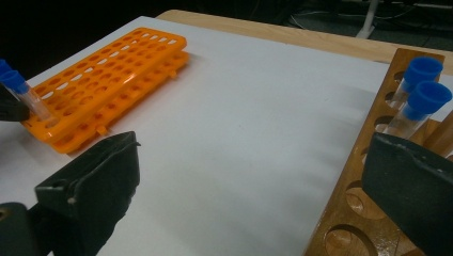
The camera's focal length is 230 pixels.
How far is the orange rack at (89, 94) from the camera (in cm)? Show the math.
Real size ≈ 23.4 cm
Edge pixels: (31, 132), (185, 44)
Size in the image = sqrt((185 - 31)^2 + (132 - 44)^2) = 177 px
Depth = focal length * real size / size in the image = 230 * 23.4 / 177 = 30.4 cm
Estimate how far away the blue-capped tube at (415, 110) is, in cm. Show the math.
Real size ≈ 1.6 cm
Edge pixels: (407, 101), (425, 121)
Size in the image = sqrt((425 - 407)^2 + (121 - 101)^2) = 27 px
Depth = focal length * real size / size in the image = 230 * 1.6 / 27 = 13.6 cm
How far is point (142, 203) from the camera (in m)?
0.239
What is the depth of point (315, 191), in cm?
22.2
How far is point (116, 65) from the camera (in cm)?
34.1
